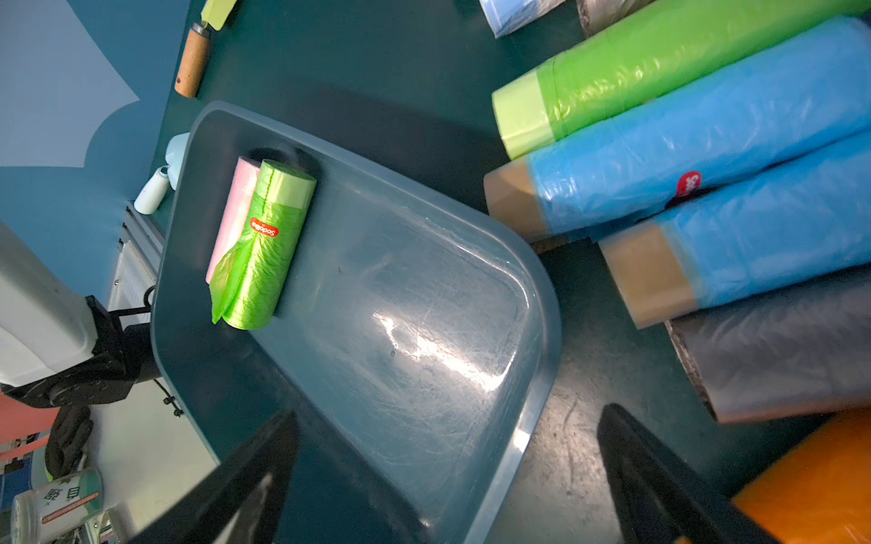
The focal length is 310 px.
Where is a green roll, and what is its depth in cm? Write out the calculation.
Position in the image: (249, 276)
Edges: (231, 325), (289, 166)
Size in pixels = sqrt((289 - 231)^2 + (325 - 166)^2) = 169 px
Physical size: about 14.9 cm
Depth = focal length * physical size / size in pixels = 310 * 14.9 / 169 = 27.3 cm
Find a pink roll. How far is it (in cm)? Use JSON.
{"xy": [246, 172], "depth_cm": 29.1}
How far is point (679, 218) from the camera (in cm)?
13.6
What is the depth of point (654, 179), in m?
0.140
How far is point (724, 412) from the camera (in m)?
0.126
